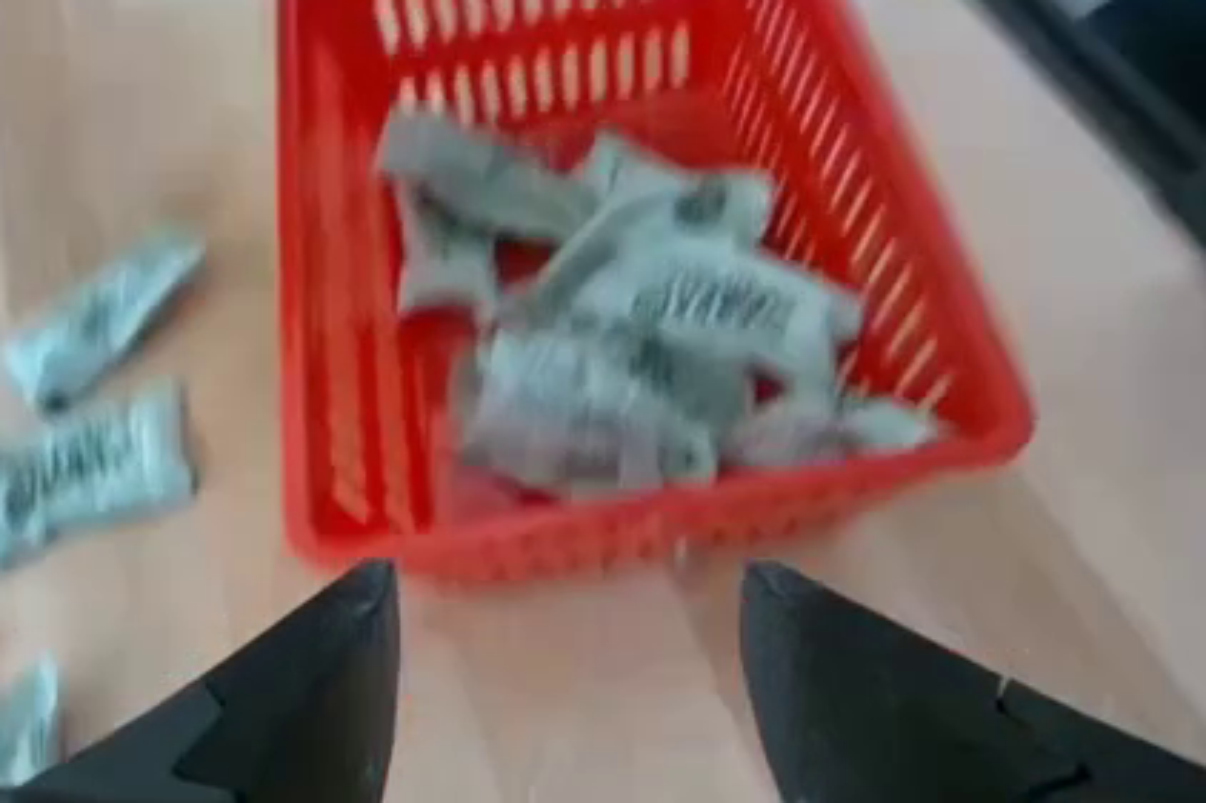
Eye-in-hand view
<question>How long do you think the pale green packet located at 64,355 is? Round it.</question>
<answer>6 cm</answer>
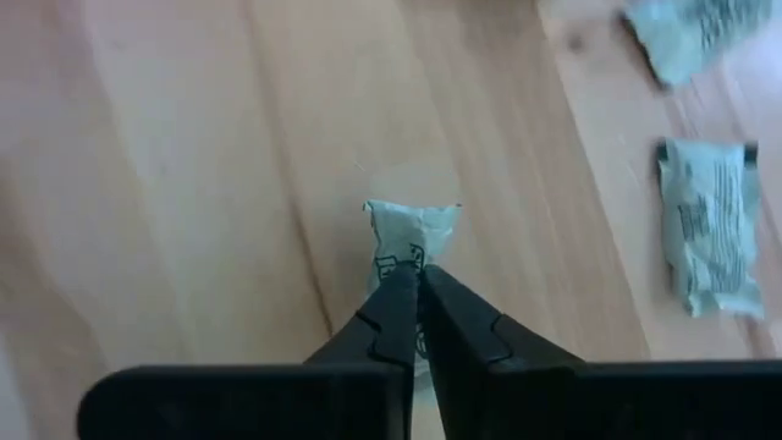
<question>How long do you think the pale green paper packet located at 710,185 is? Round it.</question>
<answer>5 cm</answer>
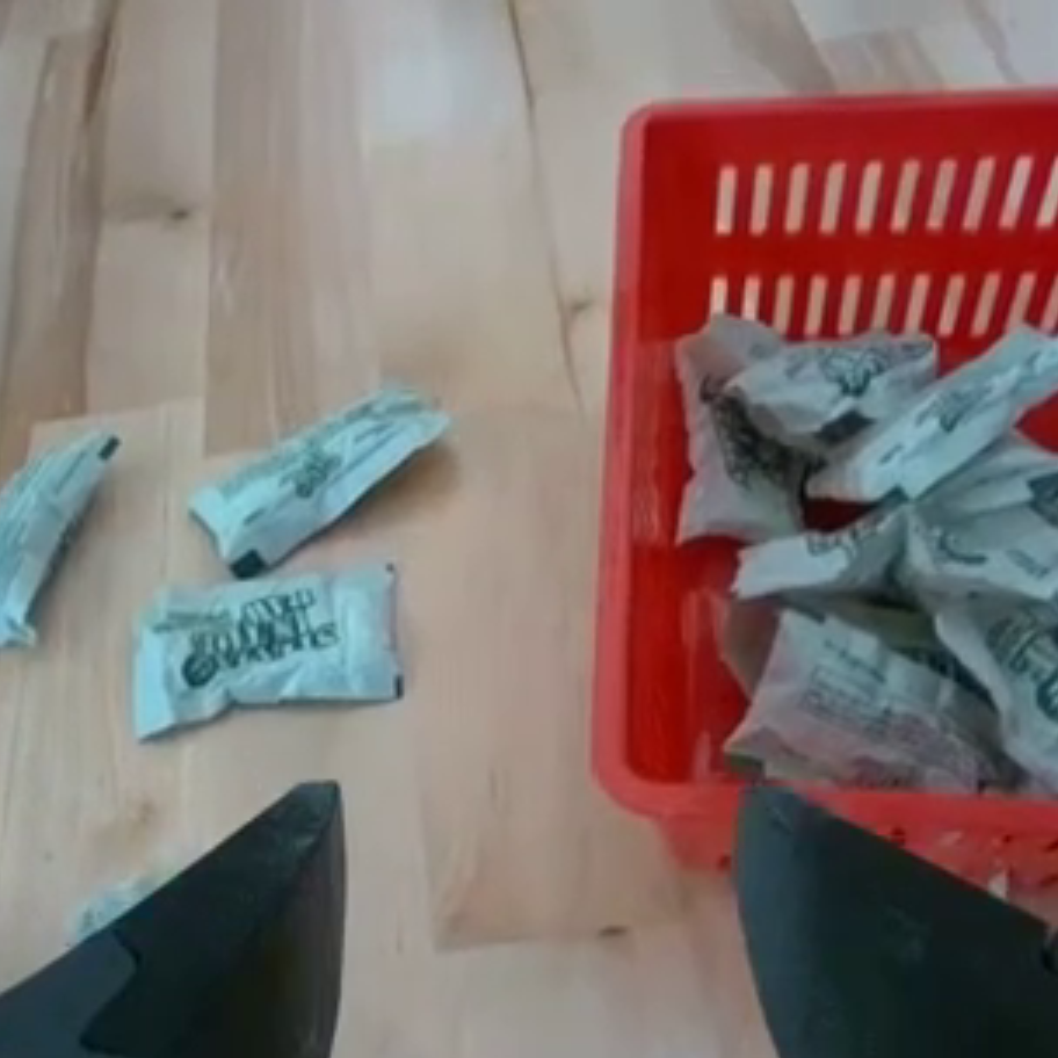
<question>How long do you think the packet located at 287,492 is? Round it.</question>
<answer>6 cm</answer>
